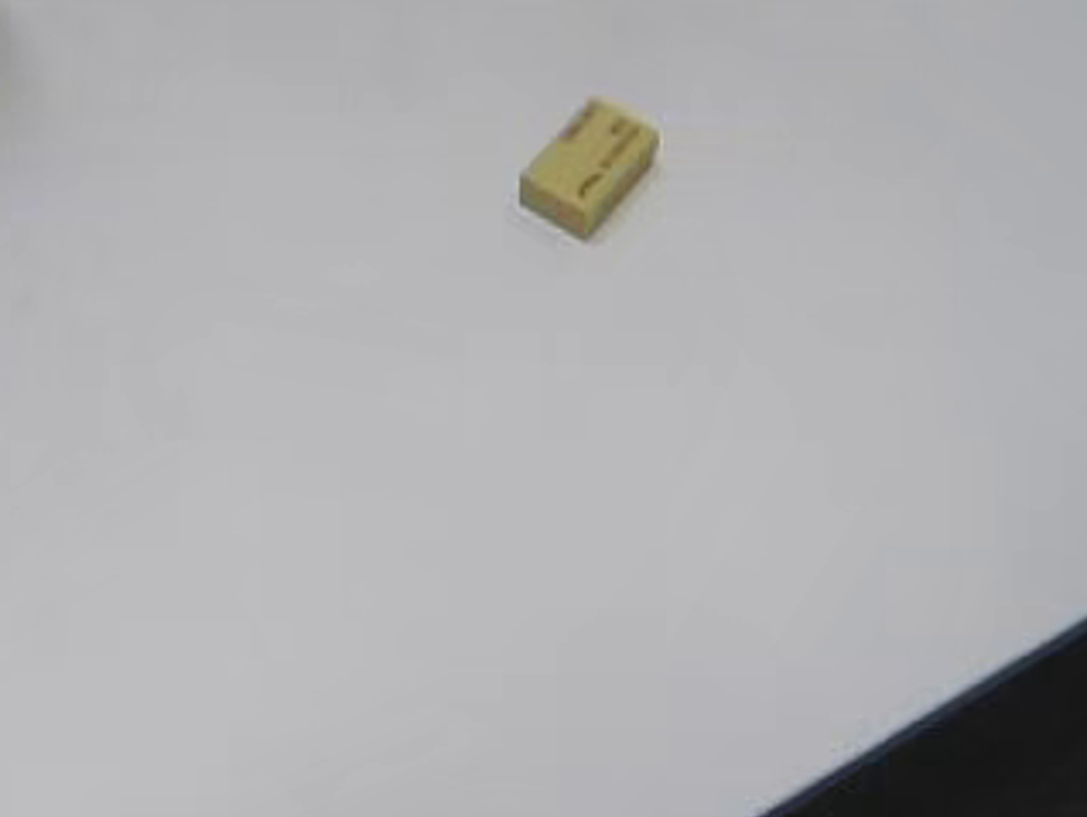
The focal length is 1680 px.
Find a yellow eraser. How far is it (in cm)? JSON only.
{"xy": [603, 155], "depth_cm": 40.7}
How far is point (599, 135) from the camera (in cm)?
40.9
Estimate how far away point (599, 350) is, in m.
0.393
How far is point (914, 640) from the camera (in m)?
0.360
